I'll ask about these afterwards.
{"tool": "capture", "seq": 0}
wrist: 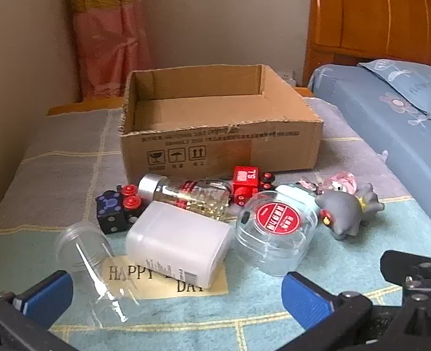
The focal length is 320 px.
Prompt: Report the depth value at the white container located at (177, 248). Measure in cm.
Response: 26.8

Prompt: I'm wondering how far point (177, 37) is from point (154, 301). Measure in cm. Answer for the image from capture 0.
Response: 120.2

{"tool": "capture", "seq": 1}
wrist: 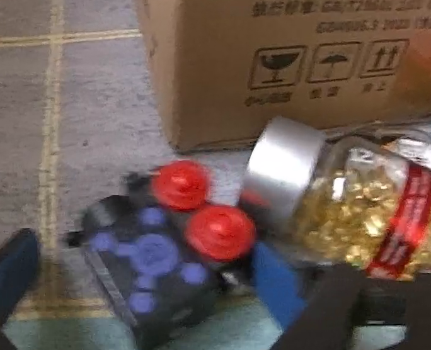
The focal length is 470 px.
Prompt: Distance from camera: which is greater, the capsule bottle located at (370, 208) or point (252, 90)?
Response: point (252, 90)

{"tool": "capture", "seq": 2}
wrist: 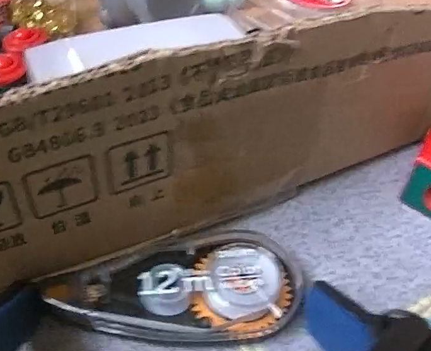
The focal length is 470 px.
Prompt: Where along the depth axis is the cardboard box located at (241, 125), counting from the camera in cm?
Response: 14.6

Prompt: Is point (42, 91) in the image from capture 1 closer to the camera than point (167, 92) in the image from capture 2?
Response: No.

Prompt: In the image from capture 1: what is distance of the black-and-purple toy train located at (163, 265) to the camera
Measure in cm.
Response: 13.4

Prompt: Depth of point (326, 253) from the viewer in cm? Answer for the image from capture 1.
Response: 14.8

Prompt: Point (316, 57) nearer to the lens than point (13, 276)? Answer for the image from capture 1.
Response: No.

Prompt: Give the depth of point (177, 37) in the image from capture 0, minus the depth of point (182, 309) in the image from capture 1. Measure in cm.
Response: 111.7

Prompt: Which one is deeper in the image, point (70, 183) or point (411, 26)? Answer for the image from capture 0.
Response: point (411, 26)

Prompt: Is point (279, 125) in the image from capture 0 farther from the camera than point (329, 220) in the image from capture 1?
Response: Yes.

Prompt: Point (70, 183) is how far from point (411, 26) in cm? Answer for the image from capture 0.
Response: 150.6

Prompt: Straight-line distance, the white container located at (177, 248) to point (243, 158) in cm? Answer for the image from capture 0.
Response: 16.3

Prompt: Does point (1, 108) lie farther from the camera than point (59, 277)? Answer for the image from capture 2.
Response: No.

